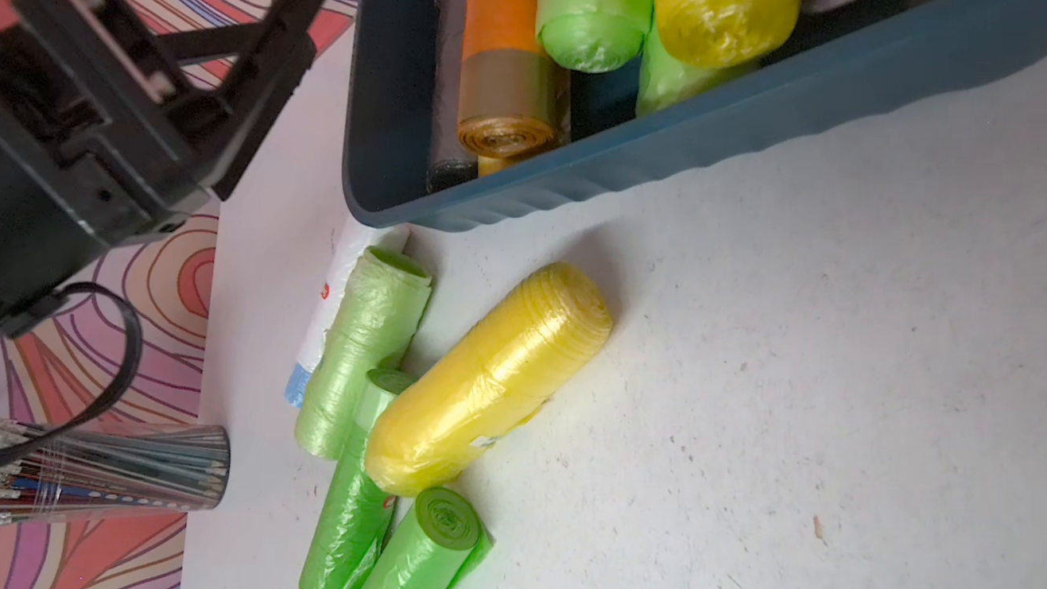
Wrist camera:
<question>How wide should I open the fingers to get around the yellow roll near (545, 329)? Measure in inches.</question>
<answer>2.0in</answer>
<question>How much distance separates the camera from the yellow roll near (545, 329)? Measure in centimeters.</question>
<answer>24.8cm</answer>
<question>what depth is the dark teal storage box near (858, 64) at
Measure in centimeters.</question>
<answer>14.7cm</answer>
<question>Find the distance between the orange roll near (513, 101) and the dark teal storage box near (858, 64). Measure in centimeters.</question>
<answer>14.0cm</answer>
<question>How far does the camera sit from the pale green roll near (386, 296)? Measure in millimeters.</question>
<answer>346mm</answer>
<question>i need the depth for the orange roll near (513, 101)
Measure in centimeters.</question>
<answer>24.1cm</answer>
